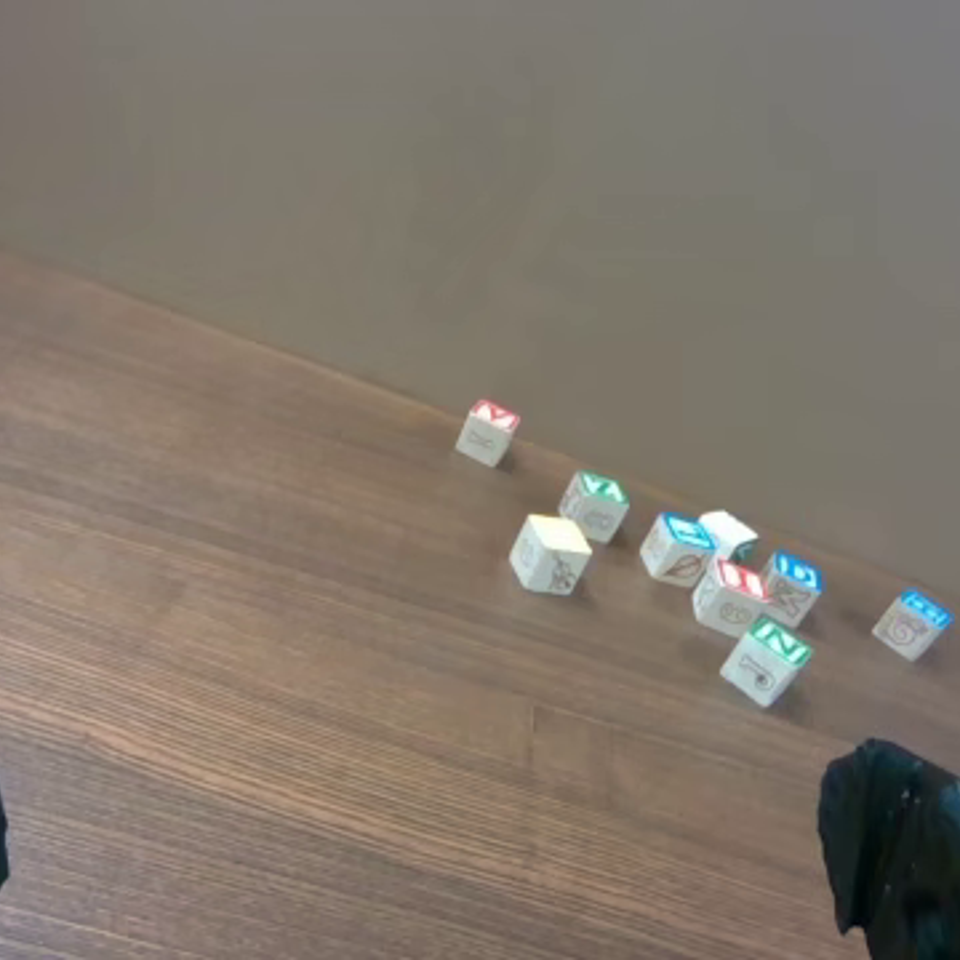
<question>Measured only along the gripper's pointing direction, how far away from the fingertips is the cream cube at pixel (732, 601)? I need it in cm.</question>
<answer>around 33.8 centimeters</answer>
<question>is the gripper right of the cream cube at pixel (732, 601)
Return a boolean.</question>
<answer>false</answer>
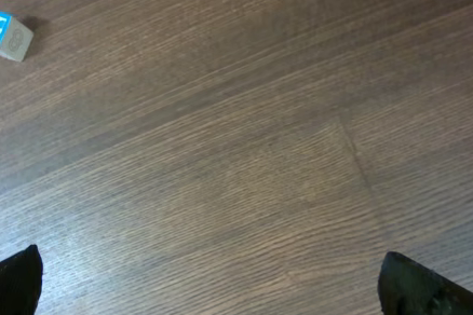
<question>Measured only along the gripper's pointing direction, how far away from the fingertips is the cube at pixel (1, 35)? I need it in cm.</question>
<answer>around 22.3 centimeters</answer>
<question>is the gripper right of the cube at pixel (1, 35)
Return a boolean.</question>
<answer>true</answer>
